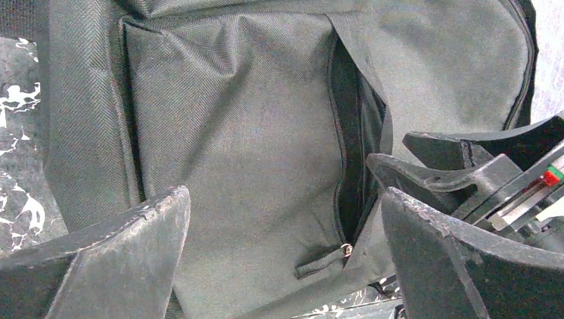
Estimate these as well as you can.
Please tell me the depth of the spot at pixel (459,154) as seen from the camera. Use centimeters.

Approx. 22.0 cm.

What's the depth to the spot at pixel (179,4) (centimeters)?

Approx. 18.4 cm.

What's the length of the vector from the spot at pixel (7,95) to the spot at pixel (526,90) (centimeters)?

Approx. 43.8 cm.

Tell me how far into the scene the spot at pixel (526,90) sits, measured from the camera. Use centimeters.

Approx. 31.2 cm.

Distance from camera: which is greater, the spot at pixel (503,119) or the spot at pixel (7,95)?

The spot at pixel (503,119).

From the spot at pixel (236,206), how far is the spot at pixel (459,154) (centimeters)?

Approx. 16.1 cm.

